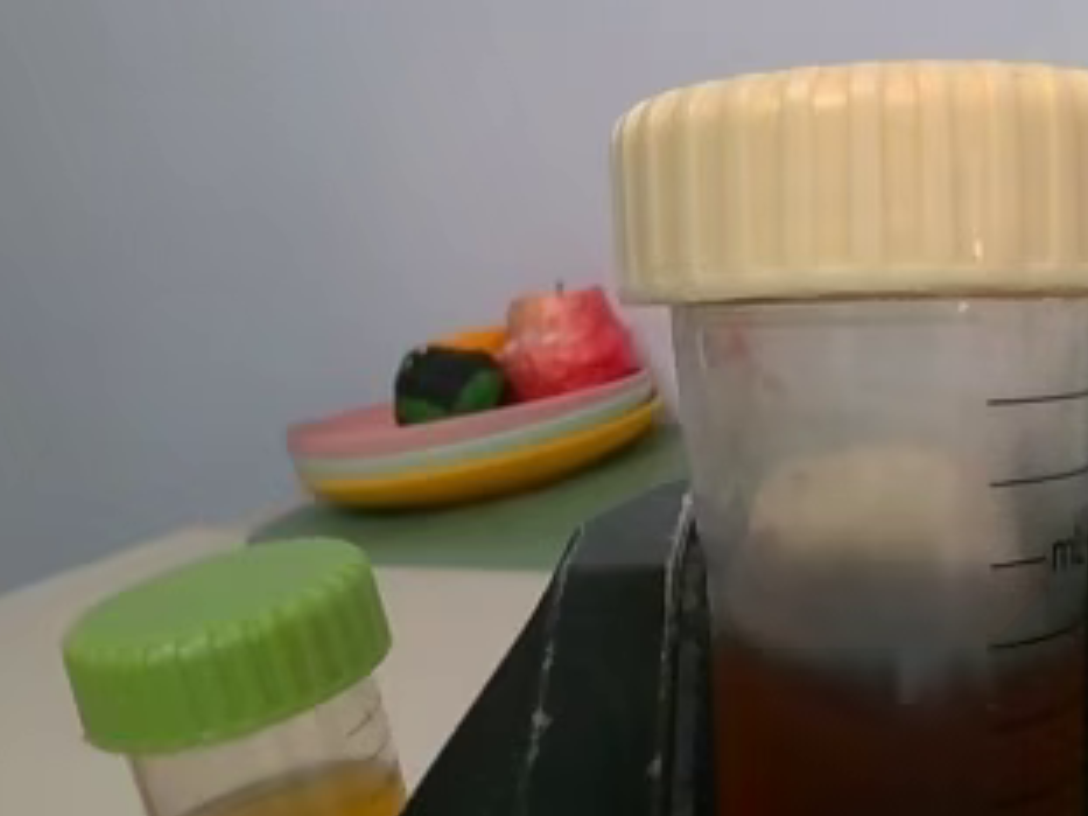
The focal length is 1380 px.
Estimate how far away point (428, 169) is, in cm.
83.1
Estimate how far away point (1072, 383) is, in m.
0.079
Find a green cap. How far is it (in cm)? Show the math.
Pixel: (222, 649)
Opposite edges: (78, 695), (376, 596)
Apparent size = √((376 - 78)² + (695 - 596)²) = 314 px
True size ≈ 3.0 cm
Distance = focal length × true size / apparent size = 1380 × 3.0 / 314 = 13.2 cm
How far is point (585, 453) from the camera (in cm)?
68.7
